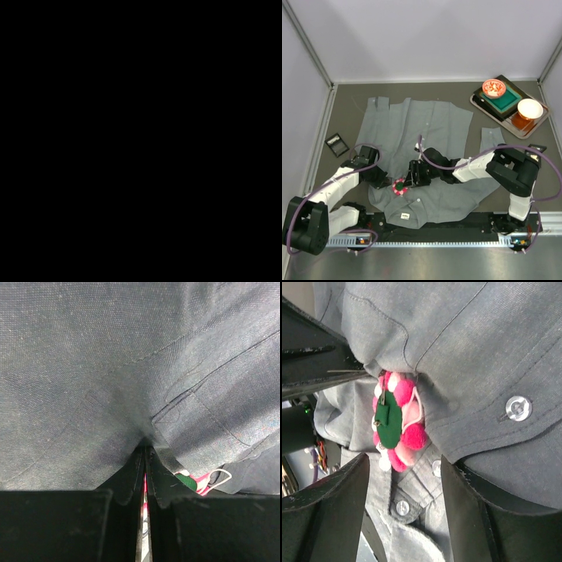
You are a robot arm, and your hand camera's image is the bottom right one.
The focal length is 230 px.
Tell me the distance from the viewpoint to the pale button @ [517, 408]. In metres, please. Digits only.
0.102
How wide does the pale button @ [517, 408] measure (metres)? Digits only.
0.011
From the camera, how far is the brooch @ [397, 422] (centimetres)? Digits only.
14.2
